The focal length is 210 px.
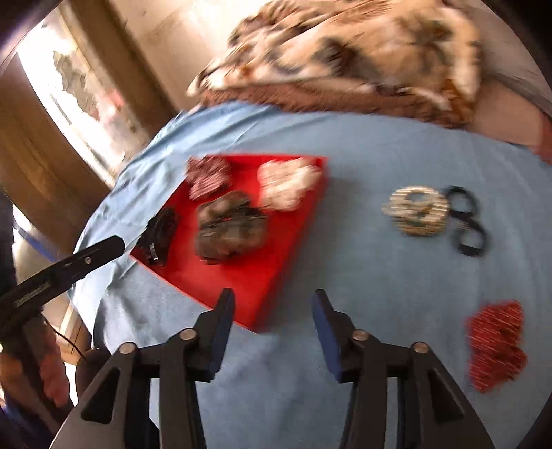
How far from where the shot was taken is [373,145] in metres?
0.310

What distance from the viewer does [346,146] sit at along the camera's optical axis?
1.074 ft

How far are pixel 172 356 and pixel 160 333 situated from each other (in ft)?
0.685

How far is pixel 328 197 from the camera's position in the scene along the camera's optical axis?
276 mm

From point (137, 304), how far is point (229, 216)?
197 mm

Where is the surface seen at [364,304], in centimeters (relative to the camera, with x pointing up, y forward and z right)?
(-6.5, 18.7, 9.0)

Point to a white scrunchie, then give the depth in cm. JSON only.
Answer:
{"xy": [288, 184], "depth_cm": 25.2}

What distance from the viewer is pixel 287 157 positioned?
296 millimetres

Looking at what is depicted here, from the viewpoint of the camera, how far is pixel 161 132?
2.153ft

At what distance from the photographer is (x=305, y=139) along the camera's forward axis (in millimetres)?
371

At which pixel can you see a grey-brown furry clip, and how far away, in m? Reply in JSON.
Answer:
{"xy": [231, 229], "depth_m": 0.218}

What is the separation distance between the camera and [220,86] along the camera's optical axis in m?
0.510

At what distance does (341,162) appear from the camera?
308 millimetres

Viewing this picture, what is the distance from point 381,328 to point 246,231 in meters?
0.167

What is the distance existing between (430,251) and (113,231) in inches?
23.72

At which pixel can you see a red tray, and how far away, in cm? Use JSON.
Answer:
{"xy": [248, 279], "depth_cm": 23.7}

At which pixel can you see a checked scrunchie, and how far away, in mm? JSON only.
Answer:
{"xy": [207, 177], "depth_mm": 335}

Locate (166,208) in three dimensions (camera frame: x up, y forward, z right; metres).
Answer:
(0.047, 0.310, -0.171)

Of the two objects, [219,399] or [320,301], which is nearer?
[320,301]

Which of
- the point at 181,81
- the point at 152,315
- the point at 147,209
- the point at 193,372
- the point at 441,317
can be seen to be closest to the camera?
the point at 193,372

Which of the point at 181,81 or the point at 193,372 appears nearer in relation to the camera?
the point at 193,372

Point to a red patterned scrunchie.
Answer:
[497, 345]
